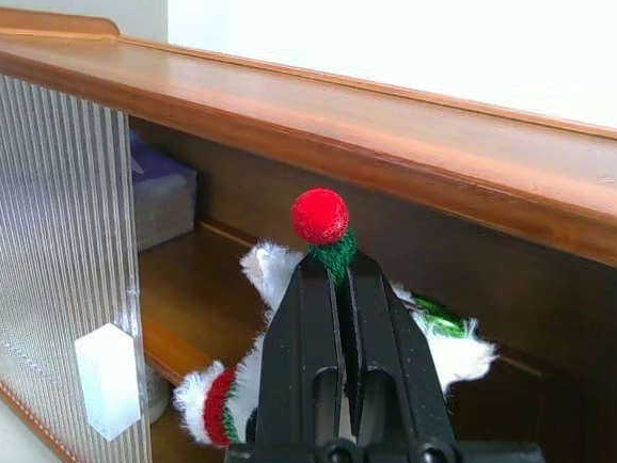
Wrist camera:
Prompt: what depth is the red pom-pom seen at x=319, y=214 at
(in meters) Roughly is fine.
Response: 0.10

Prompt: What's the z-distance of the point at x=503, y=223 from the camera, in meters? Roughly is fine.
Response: 0.10

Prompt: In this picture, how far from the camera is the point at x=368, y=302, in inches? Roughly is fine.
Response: 3

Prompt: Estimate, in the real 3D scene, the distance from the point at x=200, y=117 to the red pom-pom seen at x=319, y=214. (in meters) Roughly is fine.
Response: 0.07

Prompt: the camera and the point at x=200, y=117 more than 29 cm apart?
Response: No

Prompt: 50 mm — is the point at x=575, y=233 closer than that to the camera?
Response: No

